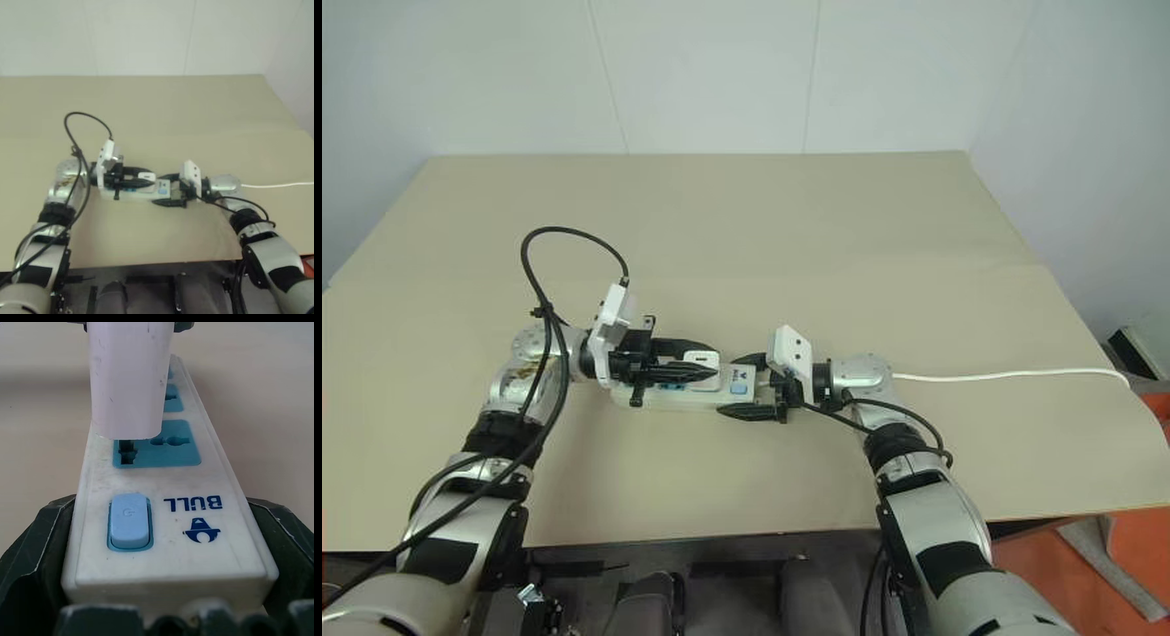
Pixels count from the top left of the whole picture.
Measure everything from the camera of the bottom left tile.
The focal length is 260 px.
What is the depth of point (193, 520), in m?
0.074
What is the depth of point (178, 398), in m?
0.134
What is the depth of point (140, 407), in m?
0.073
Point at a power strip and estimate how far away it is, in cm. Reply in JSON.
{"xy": [159, 519], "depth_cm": 7.5}
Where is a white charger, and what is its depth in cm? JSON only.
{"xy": [127, 377], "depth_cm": 6.8}
